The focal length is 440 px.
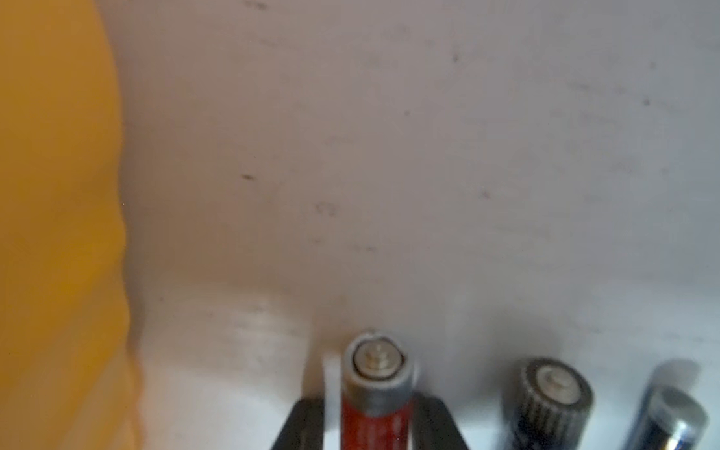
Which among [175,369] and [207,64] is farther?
[175,369]

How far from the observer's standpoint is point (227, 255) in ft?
0.273

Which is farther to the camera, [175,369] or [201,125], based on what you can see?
[175,369]

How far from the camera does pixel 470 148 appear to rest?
73 millimetres

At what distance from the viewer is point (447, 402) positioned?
9.9 centimetres

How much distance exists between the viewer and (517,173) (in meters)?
0.076

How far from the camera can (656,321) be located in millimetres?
89

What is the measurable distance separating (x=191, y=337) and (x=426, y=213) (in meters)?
0.053

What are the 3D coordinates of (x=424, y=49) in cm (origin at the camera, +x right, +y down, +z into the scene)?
(1.0, -2.6, 6.6)

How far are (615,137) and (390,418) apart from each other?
0.062m

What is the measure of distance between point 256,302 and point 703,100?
0.085 m

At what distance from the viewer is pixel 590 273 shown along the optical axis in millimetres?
84

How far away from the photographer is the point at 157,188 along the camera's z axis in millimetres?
77

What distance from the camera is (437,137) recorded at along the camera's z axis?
0.239 ft

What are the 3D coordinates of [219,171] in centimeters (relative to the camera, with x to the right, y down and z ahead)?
(-2.4, -0.9, 7.6)

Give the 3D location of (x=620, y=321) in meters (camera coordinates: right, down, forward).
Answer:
(0.052, 0.017, 0.089)

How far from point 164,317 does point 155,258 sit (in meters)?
0.013

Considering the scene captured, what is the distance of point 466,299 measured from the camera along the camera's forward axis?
87 mm

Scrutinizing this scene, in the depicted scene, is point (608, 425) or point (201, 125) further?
point (608, 425)

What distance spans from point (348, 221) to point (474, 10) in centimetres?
3.9

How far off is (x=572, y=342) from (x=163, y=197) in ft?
0.274
